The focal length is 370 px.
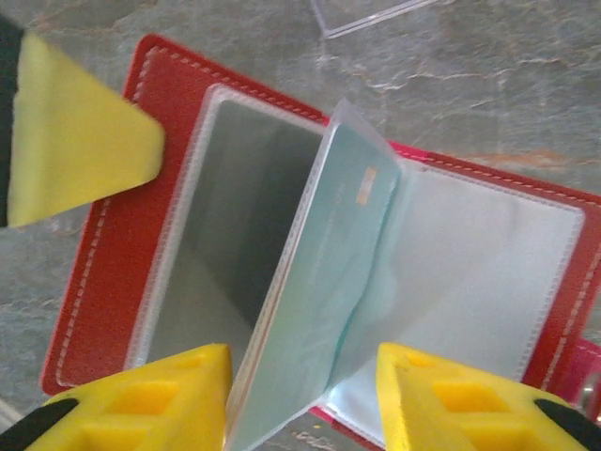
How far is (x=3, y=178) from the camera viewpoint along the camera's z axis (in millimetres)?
67

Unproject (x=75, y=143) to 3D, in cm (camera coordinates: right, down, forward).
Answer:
(-4.8, -1.7, 7.6)

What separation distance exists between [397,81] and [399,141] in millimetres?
22

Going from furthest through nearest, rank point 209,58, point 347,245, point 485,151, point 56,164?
point 209,58 > point 485,151 > point 347,245 > point 56,164

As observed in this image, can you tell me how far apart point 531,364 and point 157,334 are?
0.365 feet

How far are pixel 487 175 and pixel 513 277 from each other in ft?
0.106

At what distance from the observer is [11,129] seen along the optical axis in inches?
2.60

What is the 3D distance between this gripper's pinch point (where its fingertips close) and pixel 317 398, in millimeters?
37

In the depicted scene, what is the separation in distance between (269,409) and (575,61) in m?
0.137

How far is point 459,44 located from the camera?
0.125 m

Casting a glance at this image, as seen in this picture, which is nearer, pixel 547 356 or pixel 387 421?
pixel 387 421

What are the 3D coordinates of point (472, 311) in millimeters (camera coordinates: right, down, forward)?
(52, 28, 113)

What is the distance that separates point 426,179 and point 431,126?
0.023m

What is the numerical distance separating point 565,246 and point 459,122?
51mm

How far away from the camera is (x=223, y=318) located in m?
0.110

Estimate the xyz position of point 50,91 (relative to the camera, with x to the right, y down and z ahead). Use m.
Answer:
(-0.048, -0.025, 0.069)

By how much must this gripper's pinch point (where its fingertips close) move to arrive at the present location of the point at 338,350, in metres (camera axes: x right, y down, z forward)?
(0.011, 0.007, 0.028)

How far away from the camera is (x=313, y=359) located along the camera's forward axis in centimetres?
10.5

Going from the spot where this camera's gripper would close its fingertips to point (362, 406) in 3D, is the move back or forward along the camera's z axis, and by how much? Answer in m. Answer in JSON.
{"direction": "forward", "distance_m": 0.028}

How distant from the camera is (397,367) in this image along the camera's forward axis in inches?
3.02

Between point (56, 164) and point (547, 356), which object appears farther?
point (547, 356)

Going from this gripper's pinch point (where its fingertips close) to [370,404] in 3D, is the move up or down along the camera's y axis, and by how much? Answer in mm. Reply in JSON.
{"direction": "down", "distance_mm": 25}

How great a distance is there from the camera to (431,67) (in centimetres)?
12.8

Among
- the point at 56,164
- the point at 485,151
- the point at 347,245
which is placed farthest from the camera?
the point at 485,151

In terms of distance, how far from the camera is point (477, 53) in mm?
124

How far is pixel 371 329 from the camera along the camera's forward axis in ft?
0.394

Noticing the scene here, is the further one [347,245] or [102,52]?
[102,52]
